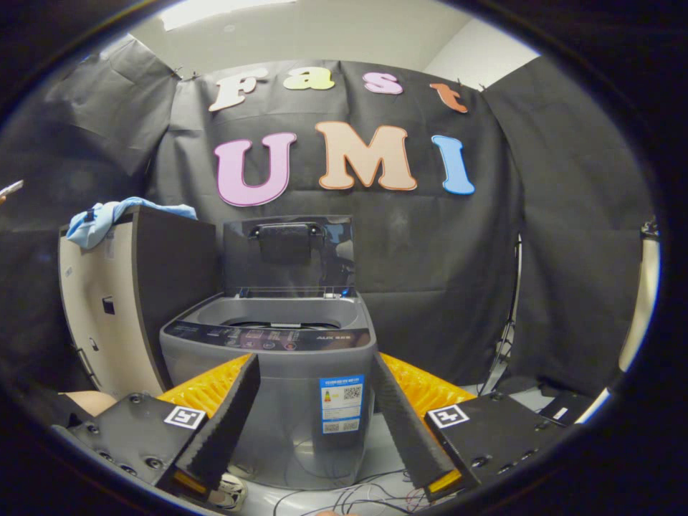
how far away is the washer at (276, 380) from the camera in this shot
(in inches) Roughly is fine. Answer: Roughly 11 in.
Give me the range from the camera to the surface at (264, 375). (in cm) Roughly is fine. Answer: Roughly 27 cm.
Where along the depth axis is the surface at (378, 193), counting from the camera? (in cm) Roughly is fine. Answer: Roughly 74 cm.
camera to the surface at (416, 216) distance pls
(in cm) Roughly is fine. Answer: Roughly 75 cm.
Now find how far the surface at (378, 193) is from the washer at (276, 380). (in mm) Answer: Roughly 668 mm.
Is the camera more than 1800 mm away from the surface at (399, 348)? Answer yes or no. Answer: No.
